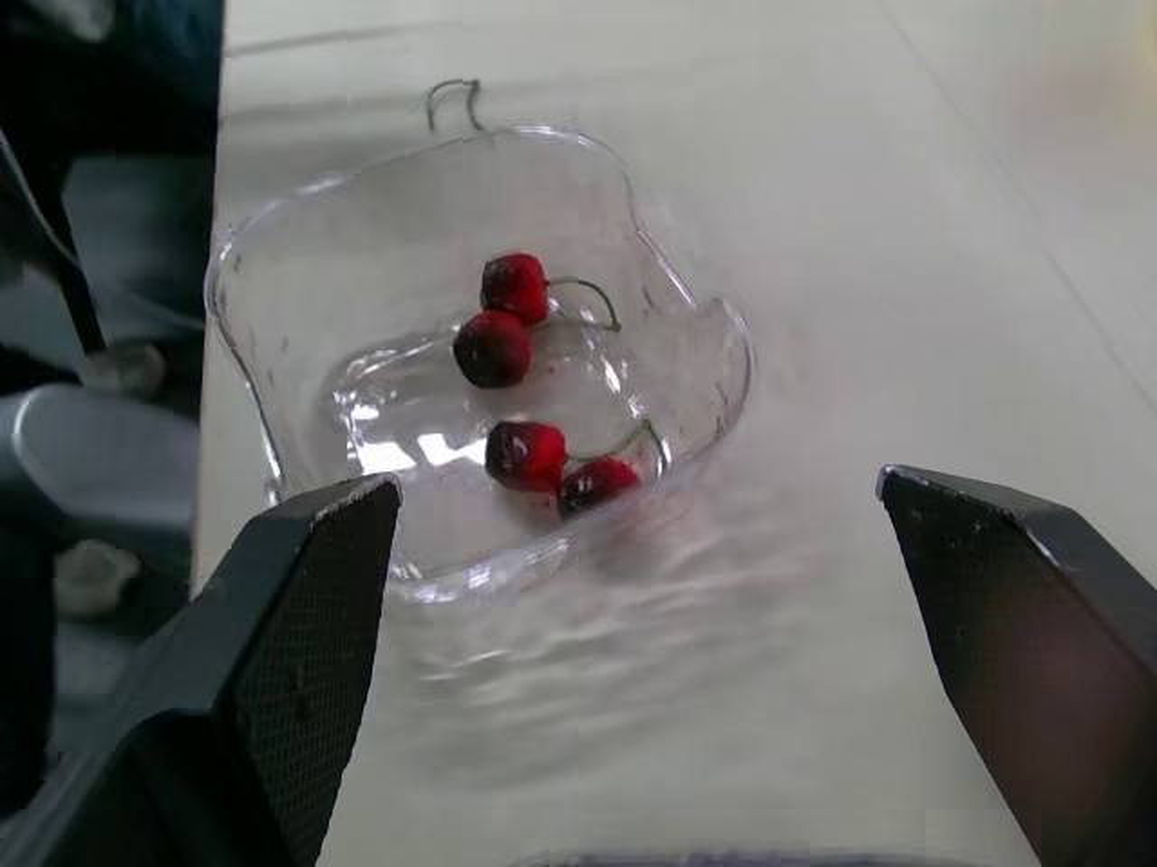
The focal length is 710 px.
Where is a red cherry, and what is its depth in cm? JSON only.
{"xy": [492, 344], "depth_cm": 27.9}
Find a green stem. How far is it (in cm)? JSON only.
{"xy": [564, 280], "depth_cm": 31.8}
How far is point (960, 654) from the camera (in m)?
0.082
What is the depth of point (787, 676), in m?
0.242
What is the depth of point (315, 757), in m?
0.069
